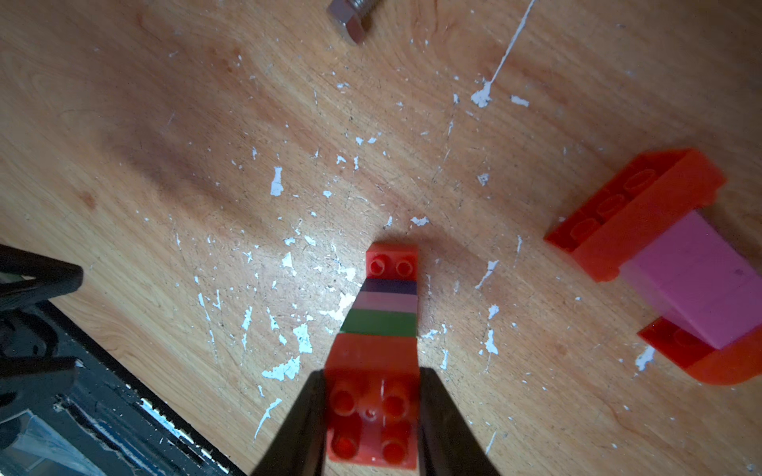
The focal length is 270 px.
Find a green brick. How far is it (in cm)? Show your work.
Location: (371, 323)
Endpoints: (344, 320), (416, 326)
Apparent size = sqrt((416 - 344)^2 + (326 - 320)^2) = 72 px
Actual size: about 3.0 cm
Depth = focal length * actual size / apparent size = 270 * 3.0 / 72 = 11.2 cm
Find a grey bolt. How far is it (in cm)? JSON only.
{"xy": [350, 18], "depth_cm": 14.3}
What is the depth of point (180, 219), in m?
0.207
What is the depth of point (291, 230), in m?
0.191
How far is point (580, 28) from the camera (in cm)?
14.1
